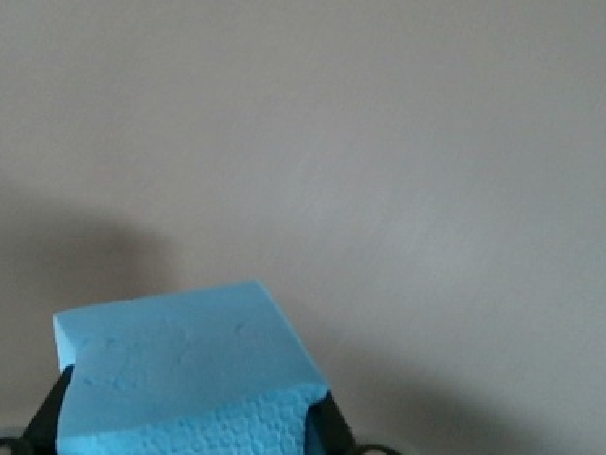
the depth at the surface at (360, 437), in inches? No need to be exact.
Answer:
11
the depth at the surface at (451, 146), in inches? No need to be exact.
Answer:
10
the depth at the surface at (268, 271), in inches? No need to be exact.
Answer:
9
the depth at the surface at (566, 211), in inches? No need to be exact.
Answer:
11
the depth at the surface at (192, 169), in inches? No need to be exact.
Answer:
9
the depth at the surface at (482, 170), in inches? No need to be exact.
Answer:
10
